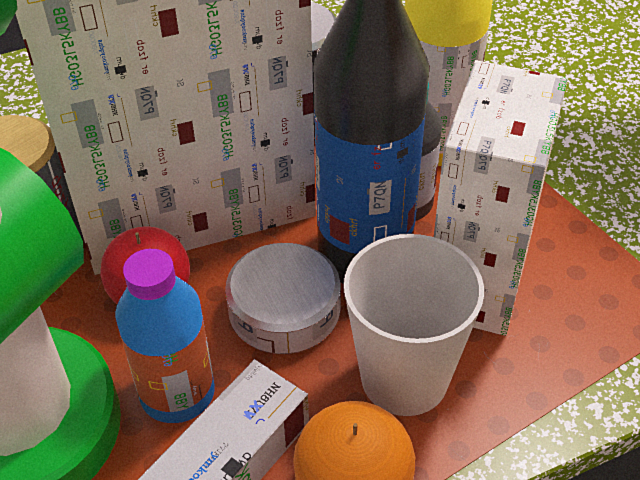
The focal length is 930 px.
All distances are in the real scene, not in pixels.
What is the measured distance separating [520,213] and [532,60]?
366 millimetres

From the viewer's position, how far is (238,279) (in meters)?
0.69

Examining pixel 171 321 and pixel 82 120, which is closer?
pixel 171 321

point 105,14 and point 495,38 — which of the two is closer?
point 105,14

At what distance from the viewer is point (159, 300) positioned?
566 mm

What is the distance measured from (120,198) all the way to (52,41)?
146 millimetres

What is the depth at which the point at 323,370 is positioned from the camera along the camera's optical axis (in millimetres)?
673

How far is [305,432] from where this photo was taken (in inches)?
22.65

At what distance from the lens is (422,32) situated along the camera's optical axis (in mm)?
719

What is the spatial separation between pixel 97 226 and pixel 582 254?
15.01 inches

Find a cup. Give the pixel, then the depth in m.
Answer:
[413,306], 0.658 m

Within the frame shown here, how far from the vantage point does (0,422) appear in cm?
56.5

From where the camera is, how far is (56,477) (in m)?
0.58

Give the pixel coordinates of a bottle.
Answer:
[164,339]

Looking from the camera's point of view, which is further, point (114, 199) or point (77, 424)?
point (114, 199)

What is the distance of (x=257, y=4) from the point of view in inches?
23.89

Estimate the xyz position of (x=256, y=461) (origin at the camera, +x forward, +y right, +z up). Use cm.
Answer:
(59.4, -4.1, -14.2)

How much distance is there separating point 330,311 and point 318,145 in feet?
0.40

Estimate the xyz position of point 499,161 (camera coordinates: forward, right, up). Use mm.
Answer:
(570, 110, 48)
